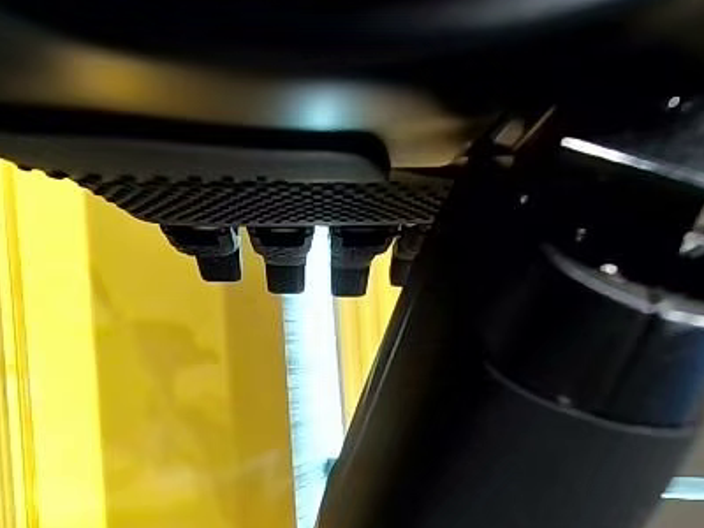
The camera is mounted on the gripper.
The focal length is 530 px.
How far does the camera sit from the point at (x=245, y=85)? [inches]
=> 2
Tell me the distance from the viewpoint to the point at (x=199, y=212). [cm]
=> 9
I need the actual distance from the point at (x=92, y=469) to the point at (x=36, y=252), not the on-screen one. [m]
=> 0.23
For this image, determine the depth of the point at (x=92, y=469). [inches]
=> 21
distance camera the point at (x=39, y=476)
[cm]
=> 49
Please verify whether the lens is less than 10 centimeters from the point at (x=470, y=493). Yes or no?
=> yes
